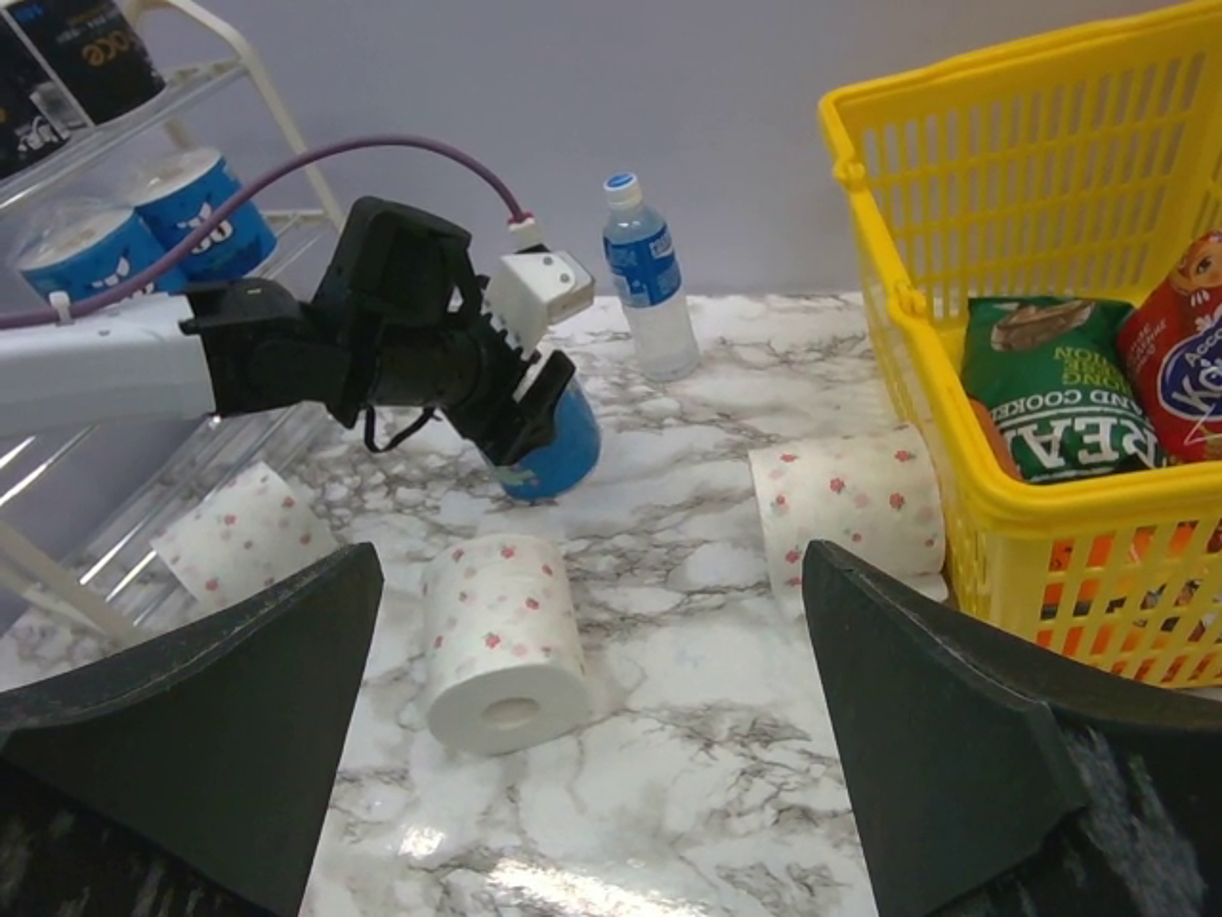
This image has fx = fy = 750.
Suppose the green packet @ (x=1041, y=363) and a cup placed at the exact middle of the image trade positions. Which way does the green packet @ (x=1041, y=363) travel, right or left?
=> left
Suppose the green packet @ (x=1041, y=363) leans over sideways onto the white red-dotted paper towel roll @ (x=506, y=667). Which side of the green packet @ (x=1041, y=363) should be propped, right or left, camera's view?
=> left
